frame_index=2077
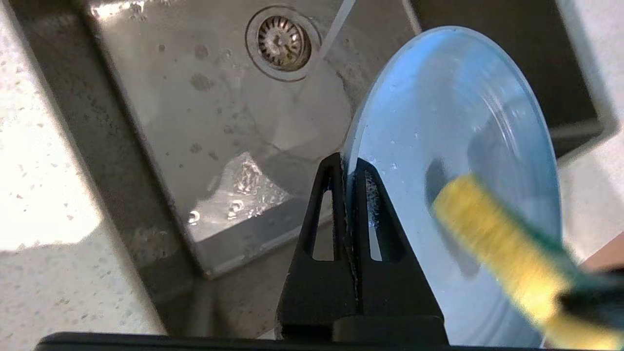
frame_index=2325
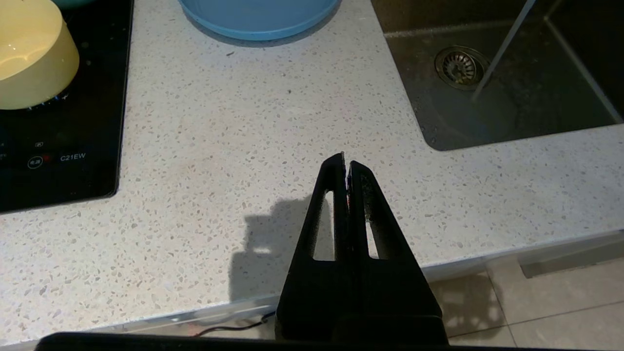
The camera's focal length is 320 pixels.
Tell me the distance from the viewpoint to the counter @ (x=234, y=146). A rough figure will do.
288 mm.

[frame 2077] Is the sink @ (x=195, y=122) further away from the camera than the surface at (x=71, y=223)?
yes

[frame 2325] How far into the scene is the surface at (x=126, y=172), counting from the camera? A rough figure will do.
The camera is 274 mm from the surface at (x=126, y=172).

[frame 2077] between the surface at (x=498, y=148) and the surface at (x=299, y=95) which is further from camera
The surface at (x=299, y=95) is further.

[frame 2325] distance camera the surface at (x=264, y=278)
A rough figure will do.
Approximately 243 mm.

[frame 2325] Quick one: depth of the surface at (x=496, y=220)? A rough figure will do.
Depth: 271 mm.

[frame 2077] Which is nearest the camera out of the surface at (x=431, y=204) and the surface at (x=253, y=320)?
The closer one is the surface at (x=431, y=204).

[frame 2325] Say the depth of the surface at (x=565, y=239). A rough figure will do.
I'd estimate 267 mm.

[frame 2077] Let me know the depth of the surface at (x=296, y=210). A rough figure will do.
I'd estimate 447 mm.

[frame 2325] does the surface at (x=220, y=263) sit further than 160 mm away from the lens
yes

